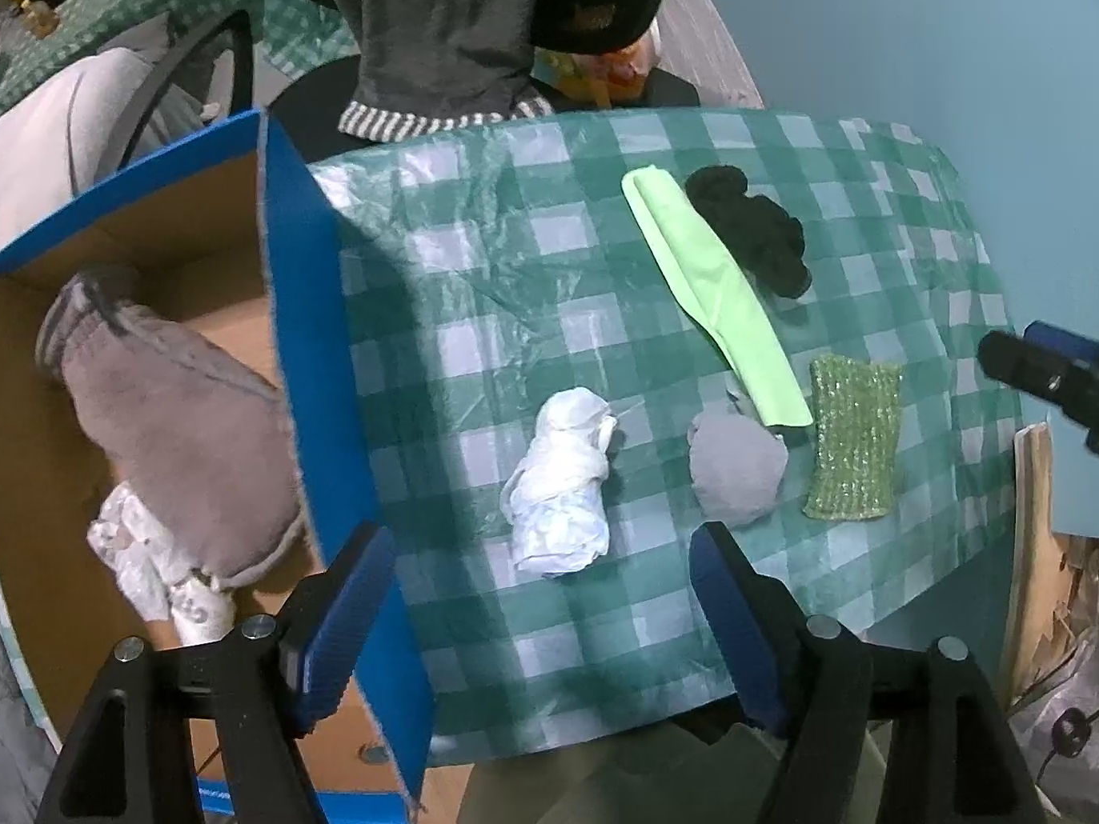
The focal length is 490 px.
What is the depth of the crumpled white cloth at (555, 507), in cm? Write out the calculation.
Actual size: about 8.9 cm
Edge pixels: (552, 576), (562, 391)
Apparent size = sqrt((562 - 552)^2 + (576 - 391)^2) = 185 px
Depth = focal length * actual size / apparent size = 490 * 8.9 / 185 = 23.6 cm
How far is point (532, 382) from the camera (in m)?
0.268
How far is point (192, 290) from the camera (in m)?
0.251
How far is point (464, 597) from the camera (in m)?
0.253
